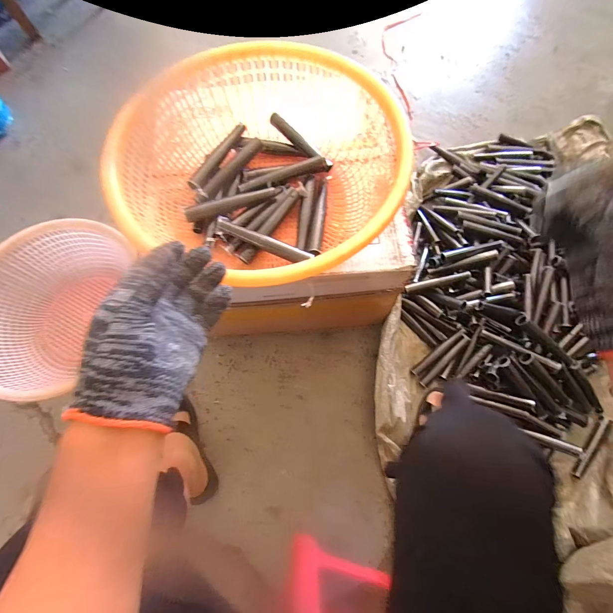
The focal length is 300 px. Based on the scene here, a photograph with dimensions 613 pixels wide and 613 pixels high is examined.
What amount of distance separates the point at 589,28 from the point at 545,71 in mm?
257

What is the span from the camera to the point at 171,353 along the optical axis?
23.1cm

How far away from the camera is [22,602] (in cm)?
17.4

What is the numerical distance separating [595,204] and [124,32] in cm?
177.8

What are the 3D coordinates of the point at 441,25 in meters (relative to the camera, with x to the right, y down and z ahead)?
(0.470, -0.977, 1.057)

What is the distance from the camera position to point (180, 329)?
0.837ft

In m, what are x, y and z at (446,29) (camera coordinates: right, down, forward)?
(0.489, -0.966, 1.062)

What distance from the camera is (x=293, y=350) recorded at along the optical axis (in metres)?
0.734

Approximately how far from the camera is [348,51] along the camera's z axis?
102.5 cm

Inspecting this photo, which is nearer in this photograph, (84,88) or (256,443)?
(256,443)

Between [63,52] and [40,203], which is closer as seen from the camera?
[40,203]

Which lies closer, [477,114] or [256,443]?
[256,443]

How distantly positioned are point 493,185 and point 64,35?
162.5 cm

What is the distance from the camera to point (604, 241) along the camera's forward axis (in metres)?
0.196

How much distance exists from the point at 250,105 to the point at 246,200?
188 millimetres

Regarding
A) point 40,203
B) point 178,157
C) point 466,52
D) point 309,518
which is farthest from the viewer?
point 466,52

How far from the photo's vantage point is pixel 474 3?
3.586ft

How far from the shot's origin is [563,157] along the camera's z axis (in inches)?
33.69

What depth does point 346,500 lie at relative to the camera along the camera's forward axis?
62.0 centimetres

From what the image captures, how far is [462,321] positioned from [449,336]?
1.79 inches

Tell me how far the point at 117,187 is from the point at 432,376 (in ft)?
2.249

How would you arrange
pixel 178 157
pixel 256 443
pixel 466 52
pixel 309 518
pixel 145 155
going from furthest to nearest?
pixel 466 52
pixel 256 443
pixel 309 518
pixel 178 157
pixel 145 155

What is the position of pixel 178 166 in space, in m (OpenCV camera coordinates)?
(-0.217, -0.238, 0.516)
